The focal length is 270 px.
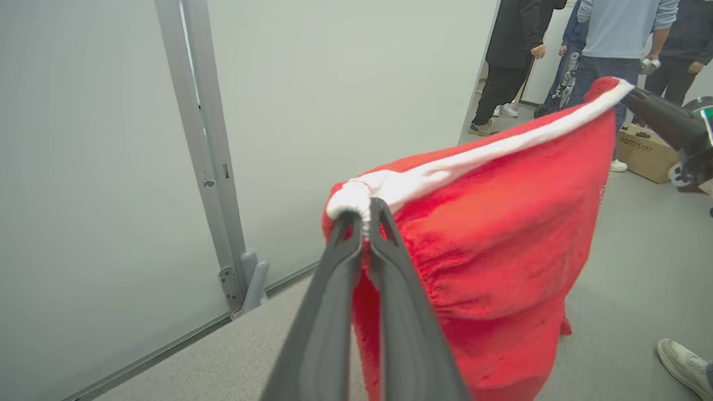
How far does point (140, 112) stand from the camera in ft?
1.354

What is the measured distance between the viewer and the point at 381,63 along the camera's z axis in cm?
70.6

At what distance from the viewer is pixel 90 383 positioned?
52.8 centimetres

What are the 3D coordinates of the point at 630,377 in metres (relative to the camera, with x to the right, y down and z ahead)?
(0.430, 0.302, 0.399)

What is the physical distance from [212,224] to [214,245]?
0.058m

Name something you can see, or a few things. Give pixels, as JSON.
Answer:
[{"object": "garment", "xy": [501, 223]}, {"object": "cardboard box", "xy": [646, 153]}]

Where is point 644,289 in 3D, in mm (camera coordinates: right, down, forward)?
(654, 232, 590)

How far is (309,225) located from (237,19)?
20.70 inches

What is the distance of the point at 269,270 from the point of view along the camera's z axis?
30.09 inches

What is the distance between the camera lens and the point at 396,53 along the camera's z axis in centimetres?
72.4

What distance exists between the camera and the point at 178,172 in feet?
1.607

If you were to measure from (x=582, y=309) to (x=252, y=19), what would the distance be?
0.821 meters

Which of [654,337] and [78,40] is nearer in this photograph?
[78,40]

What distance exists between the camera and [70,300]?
0.450 metres

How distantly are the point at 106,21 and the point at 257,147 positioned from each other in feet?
0.987

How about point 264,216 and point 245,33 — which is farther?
point 264,216

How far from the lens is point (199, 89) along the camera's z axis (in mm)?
455
